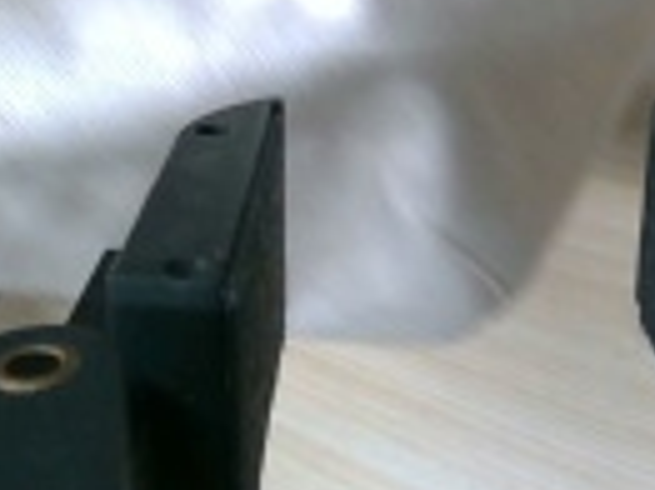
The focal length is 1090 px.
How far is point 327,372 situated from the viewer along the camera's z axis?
1.277 feet

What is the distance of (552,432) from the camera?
0.332m

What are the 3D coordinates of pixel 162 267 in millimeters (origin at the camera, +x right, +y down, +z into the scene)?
(-11, 1, 74)

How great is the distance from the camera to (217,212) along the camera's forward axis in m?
0.082

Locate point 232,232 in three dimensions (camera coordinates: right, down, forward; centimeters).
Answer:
(-0.7, -0.1, 7.9)

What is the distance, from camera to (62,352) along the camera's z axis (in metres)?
0.073

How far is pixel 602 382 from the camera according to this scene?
0.323 m

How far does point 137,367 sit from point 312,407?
32.1 centimetres

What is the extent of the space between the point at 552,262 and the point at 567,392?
0.129ft

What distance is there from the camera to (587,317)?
328 millimetres

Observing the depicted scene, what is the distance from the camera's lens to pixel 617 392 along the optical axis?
320 millimetres

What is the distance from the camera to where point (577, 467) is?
0.327 metres

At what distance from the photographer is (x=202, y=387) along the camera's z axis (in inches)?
2.96

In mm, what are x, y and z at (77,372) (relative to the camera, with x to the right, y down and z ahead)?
(-16, 8, 71)

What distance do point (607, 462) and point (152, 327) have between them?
0.886 feet
